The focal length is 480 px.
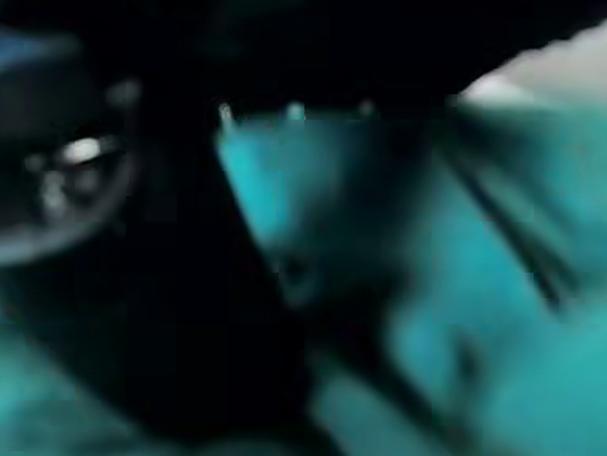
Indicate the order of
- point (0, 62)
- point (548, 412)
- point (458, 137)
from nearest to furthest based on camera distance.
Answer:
point (0, 62) < point (548, 412) < point (458, 137)

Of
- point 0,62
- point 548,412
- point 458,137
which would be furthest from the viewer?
point 458,137

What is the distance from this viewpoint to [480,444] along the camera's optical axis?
67 millimetres

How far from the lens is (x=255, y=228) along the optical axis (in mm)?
106

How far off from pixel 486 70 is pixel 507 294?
0.04m

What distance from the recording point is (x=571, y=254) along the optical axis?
0.10 meters

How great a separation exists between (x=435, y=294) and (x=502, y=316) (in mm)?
14

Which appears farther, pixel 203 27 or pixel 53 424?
pixel 53 424

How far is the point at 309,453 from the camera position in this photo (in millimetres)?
72

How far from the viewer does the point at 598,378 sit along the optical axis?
0.07 metres

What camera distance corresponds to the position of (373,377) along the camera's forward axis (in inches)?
2.99

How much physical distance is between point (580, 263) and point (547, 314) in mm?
24

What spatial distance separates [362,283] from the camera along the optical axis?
0.329 ft

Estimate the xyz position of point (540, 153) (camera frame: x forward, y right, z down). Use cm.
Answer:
(10.8, 5.5, -1.7)

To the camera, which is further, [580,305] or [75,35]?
[580,305]

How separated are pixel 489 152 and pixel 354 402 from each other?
0.07 m

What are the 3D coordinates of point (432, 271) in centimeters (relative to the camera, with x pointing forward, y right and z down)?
(10.2, 2.8, 0.9)

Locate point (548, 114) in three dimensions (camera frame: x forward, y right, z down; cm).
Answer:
(11.3, 6.0, -2.8)

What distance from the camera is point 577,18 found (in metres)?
0.07

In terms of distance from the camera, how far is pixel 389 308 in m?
0.09

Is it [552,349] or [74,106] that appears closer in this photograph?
[74,106]

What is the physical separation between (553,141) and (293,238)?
0.211 feet
